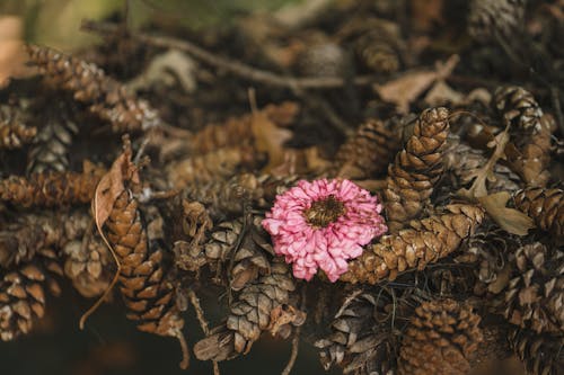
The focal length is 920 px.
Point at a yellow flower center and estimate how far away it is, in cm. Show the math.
Pixel: (324, 212)
Edge pixels: (306, 219), (343, 204)
Span in the image = √((343 - 306)² + (219 - 204)²) = 40 px
Physical span ≈ 2.0 cm
Depth = focal length × physical span / span in the image = 920 × 2.0 / 40 = 46.0 cm
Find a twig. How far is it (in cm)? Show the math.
Pixel: (232, 64)
Edge pixels: (81, 26), (372, 82)
Span in the image = √((372 - 81)² + (82 - 26)²) = 296 px
Physical span ≈ 19.8 cm
Depth = focal length × physical span / span in the image = 920 × 19.8 / 296 = 61.5 cm
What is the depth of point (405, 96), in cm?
57.8
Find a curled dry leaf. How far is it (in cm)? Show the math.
Pixel: (113, 186)
Edge pixels: (96, 226), (130, 145)
Span in the image = √((130 - 96)² + (226 - 145)²) = 88 px
Physical span ≈ 4.5 cm
Depth = focal length × physical span / span in the image = 920 × 4.5 / 88 = 47.0 cm
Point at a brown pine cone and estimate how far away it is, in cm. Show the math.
Pixel: (141, 264)
Edge pixels: (116, 160), (184, 367)
Span in the image = √((184 - 116)² + (367 - 160)²) = 218 px
Physical span ≈ 11.2 cm
Depth = focal length × physical span / span in the image = 920 × 11.2 / 218 = 47.3 cm
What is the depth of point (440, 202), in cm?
46.9
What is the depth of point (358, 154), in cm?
50.7
